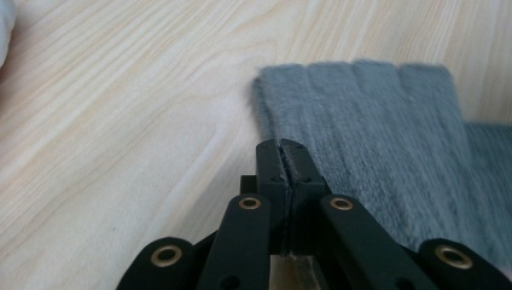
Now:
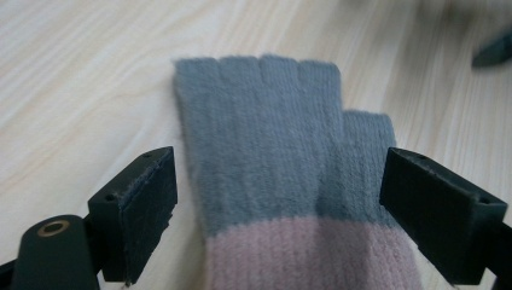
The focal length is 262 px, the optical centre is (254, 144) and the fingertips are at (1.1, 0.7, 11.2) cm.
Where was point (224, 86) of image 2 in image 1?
[317, 97]
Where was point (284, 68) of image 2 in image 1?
[382, 74]
